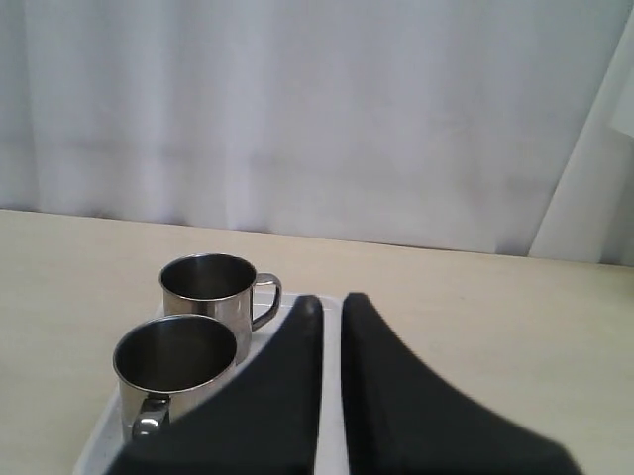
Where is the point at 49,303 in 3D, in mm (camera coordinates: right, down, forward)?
(-281, 90, 520)

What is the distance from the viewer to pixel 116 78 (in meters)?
0.645

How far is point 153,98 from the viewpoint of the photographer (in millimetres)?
656

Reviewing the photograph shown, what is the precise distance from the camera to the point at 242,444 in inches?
2.17

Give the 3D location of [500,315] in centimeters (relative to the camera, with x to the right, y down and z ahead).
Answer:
(22.3, 11.7, 59.3)

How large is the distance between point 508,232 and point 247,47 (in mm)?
464

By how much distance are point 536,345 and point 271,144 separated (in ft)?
1.356

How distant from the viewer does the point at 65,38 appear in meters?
0.625

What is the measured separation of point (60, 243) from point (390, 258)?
0.448 meters

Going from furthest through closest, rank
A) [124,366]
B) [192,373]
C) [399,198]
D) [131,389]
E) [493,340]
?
[399,198] > [493,340] > [192,373] > [124,366] > [131,389]

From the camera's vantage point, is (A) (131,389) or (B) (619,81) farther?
(B) (619,81)

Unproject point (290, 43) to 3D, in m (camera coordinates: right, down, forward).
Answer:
(-0.032, -0.222, 0.621)

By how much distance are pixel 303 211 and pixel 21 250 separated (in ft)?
1.219

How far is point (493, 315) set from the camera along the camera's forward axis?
59.1cm

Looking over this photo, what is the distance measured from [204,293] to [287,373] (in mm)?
424

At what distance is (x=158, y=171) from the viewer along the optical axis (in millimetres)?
704

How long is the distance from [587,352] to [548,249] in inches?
9.69

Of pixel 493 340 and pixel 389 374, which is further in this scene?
pixel 493 340

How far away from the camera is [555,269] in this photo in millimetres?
732

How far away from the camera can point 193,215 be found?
0.735 m

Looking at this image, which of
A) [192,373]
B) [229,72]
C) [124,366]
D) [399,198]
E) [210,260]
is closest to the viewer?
[124,366]

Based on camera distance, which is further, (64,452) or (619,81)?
(619,81)

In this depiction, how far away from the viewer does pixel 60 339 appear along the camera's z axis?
46.8 cm
